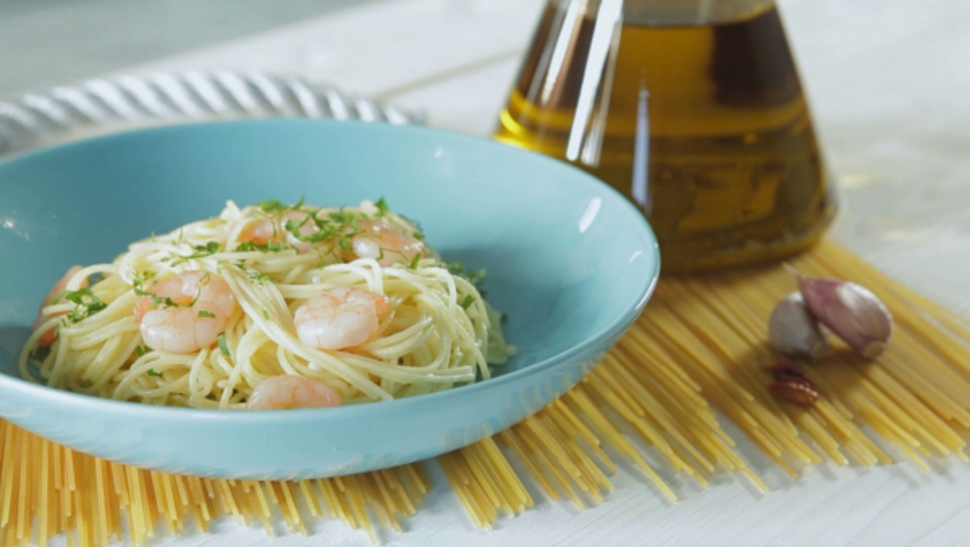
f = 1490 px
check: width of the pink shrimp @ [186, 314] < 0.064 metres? yes
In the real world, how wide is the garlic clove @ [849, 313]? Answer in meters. 0.018 metres
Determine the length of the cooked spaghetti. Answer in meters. 0.140 metres
